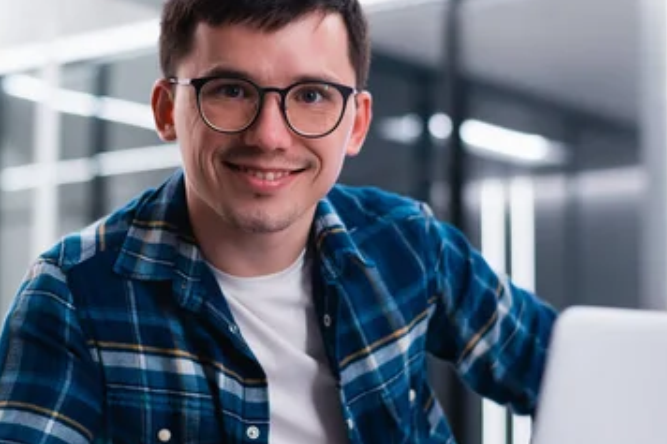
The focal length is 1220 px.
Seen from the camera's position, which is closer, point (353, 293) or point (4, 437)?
point (4, 437)

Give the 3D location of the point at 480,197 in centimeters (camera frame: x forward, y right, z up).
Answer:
(498, 59, 10)

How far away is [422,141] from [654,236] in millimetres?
1044

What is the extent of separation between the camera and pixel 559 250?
4.79 meters

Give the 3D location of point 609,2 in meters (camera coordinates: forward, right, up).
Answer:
(4.80, 1.06, 0.84)

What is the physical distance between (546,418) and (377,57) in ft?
14.2

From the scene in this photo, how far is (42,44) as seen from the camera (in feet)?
17.5

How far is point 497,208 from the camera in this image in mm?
4934

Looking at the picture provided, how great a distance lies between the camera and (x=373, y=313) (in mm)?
1559

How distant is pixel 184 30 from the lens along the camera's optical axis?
4.82 ft

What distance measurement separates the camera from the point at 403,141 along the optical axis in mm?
5151

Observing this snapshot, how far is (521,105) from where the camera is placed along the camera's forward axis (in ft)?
16.3

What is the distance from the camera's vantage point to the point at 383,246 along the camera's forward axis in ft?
5.38

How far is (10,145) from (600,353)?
4575mm

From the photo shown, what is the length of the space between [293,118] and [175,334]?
0.94ft

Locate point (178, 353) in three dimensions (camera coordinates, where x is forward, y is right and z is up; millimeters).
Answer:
(1422, -181, -153)

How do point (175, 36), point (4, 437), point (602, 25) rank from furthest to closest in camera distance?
point (602, 25) → point (175, 36) → point (4, 437)

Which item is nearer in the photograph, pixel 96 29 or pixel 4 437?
pixel 4 437

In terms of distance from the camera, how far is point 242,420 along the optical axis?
4.69 feet

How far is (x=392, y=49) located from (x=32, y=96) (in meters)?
1.58

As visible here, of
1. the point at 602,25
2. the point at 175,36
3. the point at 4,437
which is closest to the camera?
the point at 4,437

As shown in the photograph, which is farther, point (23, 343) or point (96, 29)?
point (96, 29)

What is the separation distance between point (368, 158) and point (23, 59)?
1567 mm
